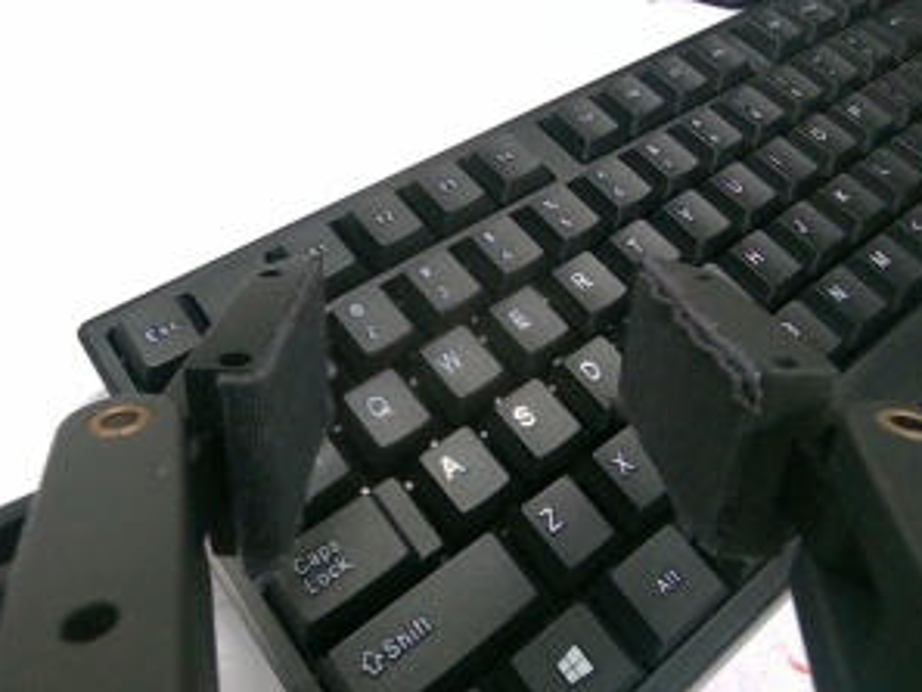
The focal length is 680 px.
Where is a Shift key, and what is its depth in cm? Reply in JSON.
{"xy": [402, 665], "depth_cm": 11.1}
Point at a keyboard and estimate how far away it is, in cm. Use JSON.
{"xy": [830, 153], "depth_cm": 18.4}
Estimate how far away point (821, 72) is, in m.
0.20
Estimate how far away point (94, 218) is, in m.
0.18
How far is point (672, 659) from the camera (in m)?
0.12
